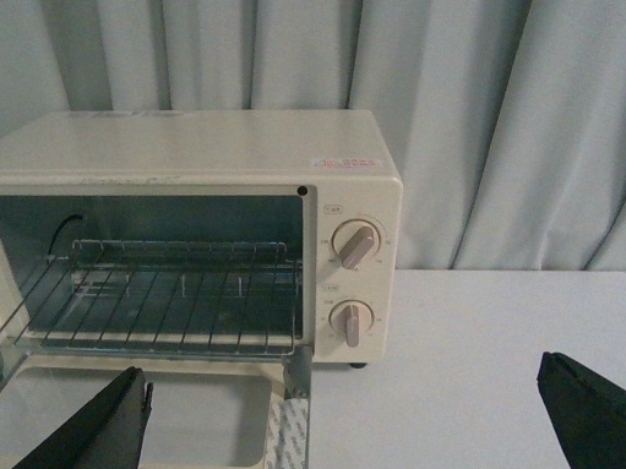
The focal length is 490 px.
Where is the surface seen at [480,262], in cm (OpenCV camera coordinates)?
(21.9, 3.7, 64.9)

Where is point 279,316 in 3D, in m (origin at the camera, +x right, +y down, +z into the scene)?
(-0.032, 0.080, 0.472)

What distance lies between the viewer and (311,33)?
0.498 m

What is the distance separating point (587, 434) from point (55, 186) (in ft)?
1.215

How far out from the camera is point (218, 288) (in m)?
0.512

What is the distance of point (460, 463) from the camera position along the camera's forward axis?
0.390m

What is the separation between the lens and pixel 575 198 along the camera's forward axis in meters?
0.593

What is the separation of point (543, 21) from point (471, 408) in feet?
1.205

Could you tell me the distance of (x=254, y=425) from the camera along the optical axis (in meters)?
0.410

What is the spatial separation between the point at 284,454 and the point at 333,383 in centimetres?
10.7

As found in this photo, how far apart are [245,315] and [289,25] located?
28.9 cm

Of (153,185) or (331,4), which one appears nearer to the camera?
(153,185)

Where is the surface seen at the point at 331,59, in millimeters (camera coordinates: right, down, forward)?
(18, -180, 515)

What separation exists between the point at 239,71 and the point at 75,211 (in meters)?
0.234

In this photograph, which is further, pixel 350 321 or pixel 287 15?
pixel 287 15

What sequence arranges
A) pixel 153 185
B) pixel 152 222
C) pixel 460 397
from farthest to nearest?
pixel 152 222 > pixel 460 397 > pixel 153 185

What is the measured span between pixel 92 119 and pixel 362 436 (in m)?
0.410

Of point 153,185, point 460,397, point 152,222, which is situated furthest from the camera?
point 152,222

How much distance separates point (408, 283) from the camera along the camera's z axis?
624 mm

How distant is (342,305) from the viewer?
40.7 cm

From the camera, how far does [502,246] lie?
24.94 inches

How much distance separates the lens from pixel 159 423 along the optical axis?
0.406m
